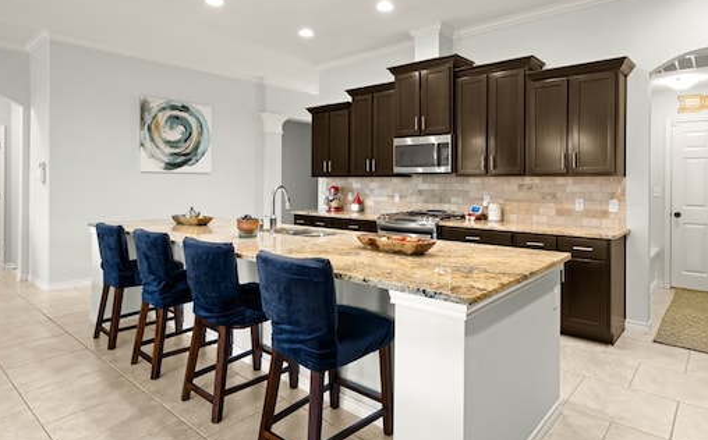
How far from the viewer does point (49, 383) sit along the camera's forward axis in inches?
118

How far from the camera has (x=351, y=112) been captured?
5659 mm

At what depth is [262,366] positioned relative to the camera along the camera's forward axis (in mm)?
3191

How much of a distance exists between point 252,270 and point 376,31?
320cm

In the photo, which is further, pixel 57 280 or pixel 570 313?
pixel 57 280

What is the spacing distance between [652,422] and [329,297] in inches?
78.6

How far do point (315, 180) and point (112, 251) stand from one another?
22.7 feet

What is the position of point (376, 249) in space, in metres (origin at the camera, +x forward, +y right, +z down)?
(2.54, 0.13, 0.16)

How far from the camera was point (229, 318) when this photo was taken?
248cm

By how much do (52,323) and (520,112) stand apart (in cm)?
466

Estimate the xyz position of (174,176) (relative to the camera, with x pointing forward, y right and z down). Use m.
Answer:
(6.53, -2.53, -0.63)

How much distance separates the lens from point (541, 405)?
2.33 m

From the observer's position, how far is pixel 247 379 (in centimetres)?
303

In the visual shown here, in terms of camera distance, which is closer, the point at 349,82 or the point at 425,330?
the point at 425,330

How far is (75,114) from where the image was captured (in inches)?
218

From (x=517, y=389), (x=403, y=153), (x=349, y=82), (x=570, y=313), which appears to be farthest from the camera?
(x=349, y=82)

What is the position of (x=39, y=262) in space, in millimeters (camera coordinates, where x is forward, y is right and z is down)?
(5638, -3786, 504)

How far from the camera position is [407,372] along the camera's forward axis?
5.74 feet

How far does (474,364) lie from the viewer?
1686mm

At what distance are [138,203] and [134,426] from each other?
4264mm

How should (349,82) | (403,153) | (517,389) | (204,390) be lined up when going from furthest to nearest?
(349,82) → (403,153) → (204,390) → (517,389)

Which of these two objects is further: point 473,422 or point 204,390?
point 204,390

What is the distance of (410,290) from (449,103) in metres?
3.30
